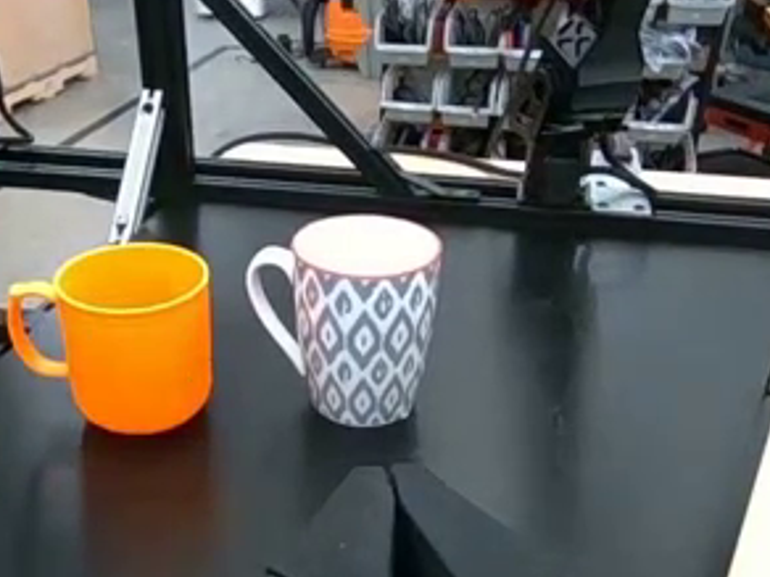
I'd like the distance from the camera to the cup @ (359, 262).
=> 454 mm
In the real world, how wide is the cup @ (359, 262)?
=> 106 mm
Let me know the depth of the orange mug @ (130, 288).
=> 497 mm
